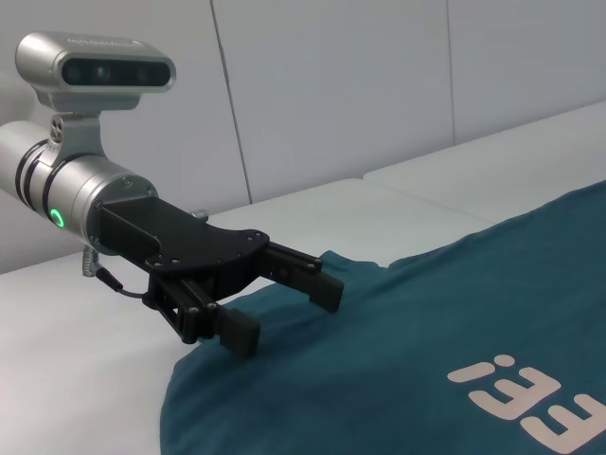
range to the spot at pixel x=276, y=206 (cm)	86.6
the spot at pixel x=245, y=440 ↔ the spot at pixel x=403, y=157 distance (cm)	72.4
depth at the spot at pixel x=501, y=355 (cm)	41.7
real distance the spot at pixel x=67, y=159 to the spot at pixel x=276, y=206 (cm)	49.0
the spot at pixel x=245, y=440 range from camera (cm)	36.8
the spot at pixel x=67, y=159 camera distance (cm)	39.0
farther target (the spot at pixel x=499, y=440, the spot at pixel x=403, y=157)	spot at pixel x=403, y=157
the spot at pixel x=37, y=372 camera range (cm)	50.9
